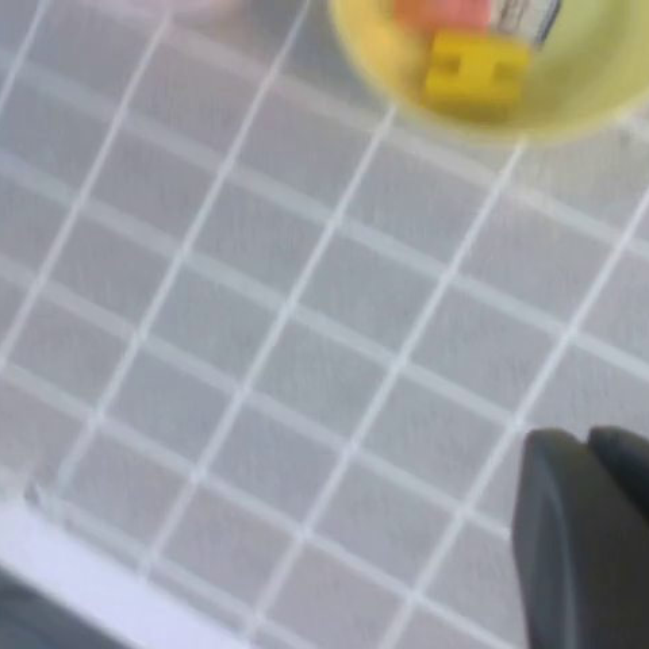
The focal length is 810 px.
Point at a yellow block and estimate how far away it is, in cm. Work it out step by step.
Location: (477, 70)
Endpoints: (429, 64), (524, 79)
Size in pixels = sqrt((524 - 429)^2 + (79 - 64)^2) = 96 px
Physical size: about 3.4 cm
Depth = focal length * physical size / size in pixels = 810 * 3.4 / 96 = 28.7 cm
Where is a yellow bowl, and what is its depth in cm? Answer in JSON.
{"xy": [609, 53], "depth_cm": 28.9}
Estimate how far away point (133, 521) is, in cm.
33.1
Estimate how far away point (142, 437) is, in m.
0.330
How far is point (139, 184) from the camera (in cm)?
32.7
